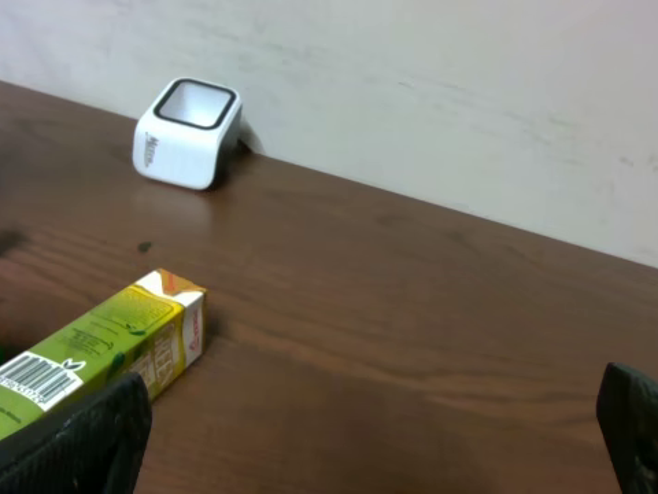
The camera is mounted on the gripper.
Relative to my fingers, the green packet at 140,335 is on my left.
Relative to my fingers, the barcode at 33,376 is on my left.
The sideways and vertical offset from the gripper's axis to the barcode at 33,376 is 14.9 cm left and 6.4 cm down.
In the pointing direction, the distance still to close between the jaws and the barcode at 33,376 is 8.1 cm.
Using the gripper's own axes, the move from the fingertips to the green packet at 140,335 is 11.9 cm left, 6.8 cm down and 11.8 cm forward.
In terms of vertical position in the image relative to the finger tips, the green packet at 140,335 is further up.
